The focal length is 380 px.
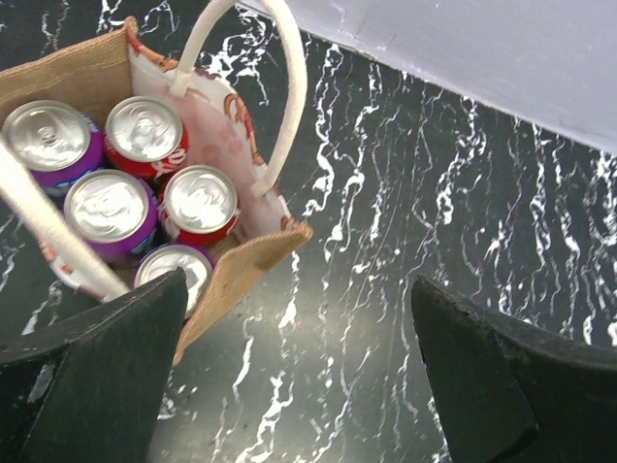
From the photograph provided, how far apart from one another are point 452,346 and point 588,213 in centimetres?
60.9

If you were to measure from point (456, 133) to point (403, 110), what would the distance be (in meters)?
0.09

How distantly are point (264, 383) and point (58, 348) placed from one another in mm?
337

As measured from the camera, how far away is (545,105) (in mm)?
558

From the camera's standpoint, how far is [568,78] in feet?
1.67

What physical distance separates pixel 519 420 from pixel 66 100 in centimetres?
33.9

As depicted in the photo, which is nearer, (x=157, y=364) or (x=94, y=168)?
(x=157, y=364)

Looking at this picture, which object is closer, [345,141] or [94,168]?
[94,168]

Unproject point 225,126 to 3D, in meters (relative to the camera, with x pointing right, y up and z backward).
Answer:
(-0.069, 0.087, -0.315)

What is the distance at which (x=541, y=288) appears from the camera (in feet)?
1.70

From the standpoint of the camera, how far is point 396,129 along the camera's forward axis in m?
0.50

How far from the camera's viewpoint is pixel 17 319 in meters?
0.33

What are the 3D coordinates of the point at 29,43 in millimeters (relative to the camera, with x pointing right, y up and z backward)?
(-290, 196, -387)

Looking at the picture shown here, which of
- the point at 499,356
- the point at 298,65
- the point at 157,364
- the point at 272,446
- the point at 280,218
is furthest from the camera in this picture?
the point at 272,446

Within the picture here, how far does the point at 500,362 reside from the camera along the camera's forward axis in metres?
0.08

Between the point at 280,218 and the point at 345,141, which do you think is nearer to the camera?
the point at 280,218

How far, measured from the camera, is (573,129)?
0.59 meters

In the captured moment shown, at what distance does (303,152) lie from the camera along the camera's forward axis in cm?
45.6

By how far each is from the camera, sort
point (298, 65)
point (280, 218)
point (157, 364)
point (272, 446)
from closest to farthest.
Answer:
1. point (157, 364)
2. point (298, 65)
3. point (280, 218)
4. point (272, 446)

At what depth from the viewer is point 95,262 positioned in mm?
166

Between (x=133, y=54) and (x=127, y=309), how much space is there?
24.4 centimetres

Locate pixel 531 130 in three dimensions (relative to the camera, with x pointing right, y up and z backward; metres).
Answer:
(0.339, 0.154, -0.581)

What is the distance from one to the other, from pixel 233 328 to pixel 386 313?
0.578 ft
